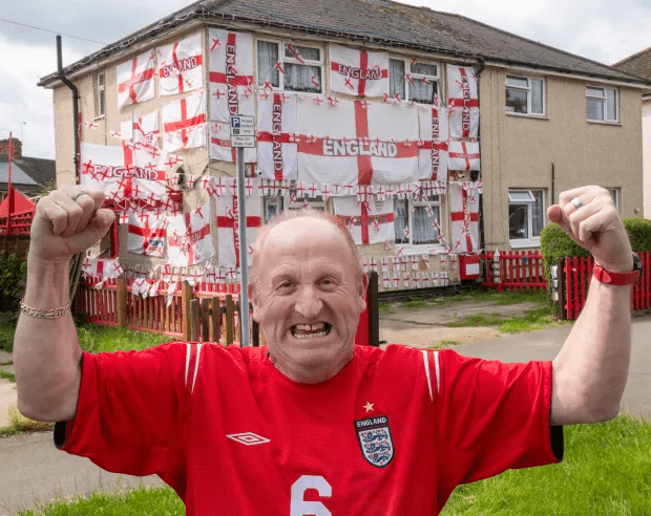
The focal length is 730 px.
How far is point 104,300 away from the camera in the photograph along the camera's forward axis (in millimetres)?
12305

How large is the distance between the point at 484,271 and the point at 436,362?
1618 centimetres

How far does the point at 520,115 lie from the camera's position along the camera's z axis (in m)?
18.8

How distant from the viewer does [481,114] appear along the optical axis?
59.1ft

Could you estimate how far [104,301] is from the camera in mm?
12305

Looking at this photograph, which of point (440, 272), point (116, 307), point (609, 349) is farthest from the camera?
point (440, 272)

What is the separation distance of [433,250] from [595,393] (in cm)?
1538

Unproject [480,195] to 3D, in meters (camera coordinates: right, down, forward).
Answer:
(3.80, -1.53, 17.89)

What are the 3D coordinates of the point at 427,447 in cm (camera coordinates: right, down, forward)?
(27, 50, 192)

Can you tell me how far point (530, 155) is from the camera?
62.5 ft

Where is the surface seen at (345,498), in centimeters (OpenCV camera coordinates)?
(5, 60, 183)

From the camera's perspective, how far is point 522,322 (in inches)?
457

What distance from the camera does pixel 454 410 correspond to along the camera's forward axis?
77.6 inches

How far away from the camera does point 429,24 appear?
19.6 metres

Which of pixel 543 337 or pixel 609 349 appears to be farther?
pixel 543 337

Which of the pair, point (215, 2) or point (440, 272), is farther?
point (440, 272)

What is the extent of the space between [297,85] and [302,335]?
13.4m

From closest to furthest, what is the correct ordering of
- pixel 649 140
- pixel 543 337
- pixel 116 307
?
pixel 543 337 < pixel 116 307 < pixel 649 140

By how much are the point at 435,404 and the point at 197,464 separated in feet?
2.14

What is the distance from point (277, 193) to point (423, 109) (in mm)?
4484

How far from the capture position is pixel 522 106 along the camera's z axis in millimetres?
19094

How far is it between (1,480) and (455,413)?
12.8ft
